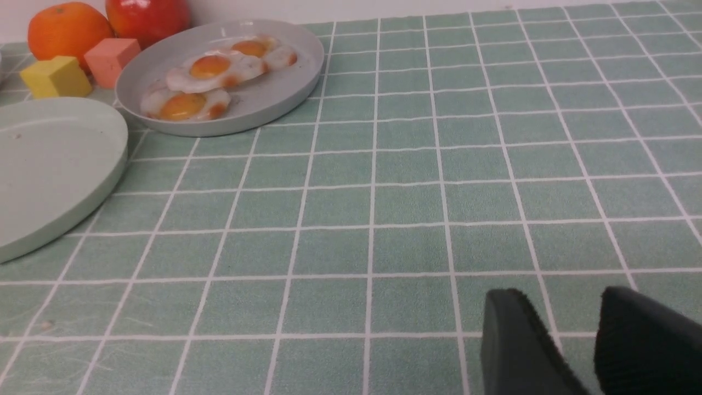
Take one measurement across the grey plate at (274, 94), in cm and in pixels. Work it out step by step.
Actual size ~ 18.8 cm
Edge pixels: (117, 98), (323, 59)
Size in the image = sqrt((323 - 117)**2 + (98 - 59)**2) = 210 px
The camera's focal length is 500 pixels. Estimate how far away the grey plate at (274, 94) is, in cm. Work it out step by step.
Distance = focal length * actual size / size in the image = 500 * 18.8 / 210 = 44.8 cm
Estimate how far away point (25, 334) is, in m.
0.289
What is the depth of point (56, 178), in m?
0.392
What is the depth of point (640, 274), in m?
0.276
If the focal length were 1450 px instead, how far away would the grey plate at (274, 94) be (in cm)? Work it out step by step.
Distance = focal length * actual size / size in the image = 1450 * 18.8 / 210 = 129.8 cm
